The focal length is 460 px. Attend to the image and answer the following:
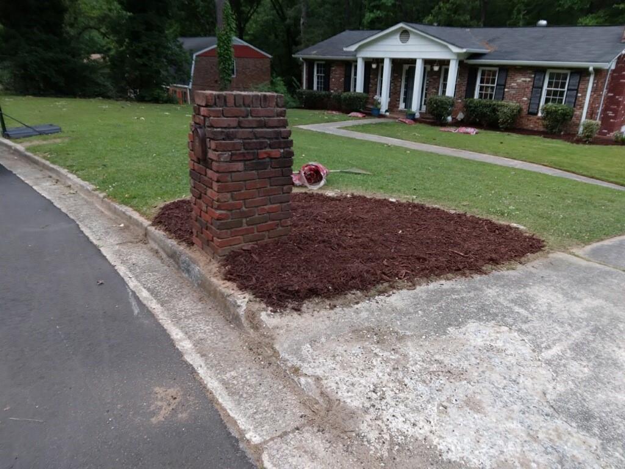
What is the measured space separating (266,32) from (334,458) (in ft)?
136

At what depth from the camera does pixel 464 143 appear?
1513 centimetres

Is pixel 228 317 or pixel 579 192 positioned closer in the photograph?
pixel 228 317

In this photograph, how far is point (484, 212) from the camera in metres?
6.34

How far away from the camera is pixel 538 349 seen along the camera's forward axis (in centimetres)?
314

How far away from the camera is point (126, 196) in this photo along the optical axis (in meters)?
6.32

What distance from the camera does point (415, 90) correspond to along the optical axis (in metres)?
21.7

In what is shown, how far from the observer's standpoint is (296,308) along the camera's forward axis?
347cm

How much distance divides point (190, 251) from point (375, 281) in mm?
1766

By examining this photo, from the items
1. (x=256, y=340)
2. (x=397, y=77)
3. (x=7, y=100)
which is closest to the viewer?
(x=256, y=340)

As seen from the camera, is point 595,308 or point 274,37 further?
point 274,37

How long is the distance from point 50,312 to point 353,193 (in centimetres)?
445

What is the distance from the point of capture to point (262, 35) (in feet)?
129

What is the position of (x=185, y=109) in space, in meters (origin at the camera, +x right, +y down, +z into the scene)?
(-6.03, -5.95, 22.08)

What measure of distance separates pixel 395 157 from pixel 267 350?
877 centimetres

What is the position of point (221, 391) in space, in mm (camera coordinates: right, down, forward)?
(-536, 930, 2742)

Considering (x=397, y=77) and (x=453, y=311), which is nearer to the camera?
(x=453, y=311)

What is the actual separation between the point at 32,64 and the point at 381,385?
85.6 ft

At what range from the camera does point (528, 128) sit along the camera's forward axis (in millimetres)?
19266

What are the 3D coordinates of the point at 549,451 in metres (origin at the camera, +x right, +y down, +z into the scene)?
(1.18, 1.08, 2.30)

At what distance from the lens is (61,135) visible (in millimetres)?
11234

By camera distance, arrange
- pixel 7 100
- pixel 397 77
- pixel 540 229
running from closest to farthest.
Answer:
pixel 540 229, pixel 7 100, pixel 397 77

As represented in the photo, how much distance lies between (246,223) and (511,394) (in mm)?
2433
